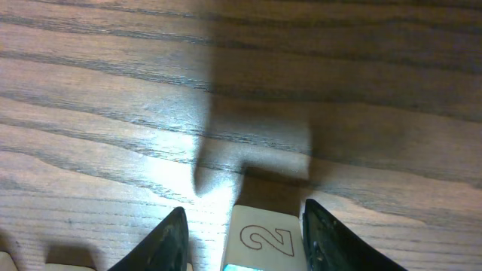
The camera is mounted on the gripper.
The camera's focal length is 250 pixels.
**I'd like the distance from the camera to the block seen at (263, 248). (in m) A rough figure will do. Number only.**
0.09

**If the end effector should aim straight at the block seen at (263, 248), what in-plane move is needed (m)? A rough figure will do.**
right by 0.01; down by 0.00

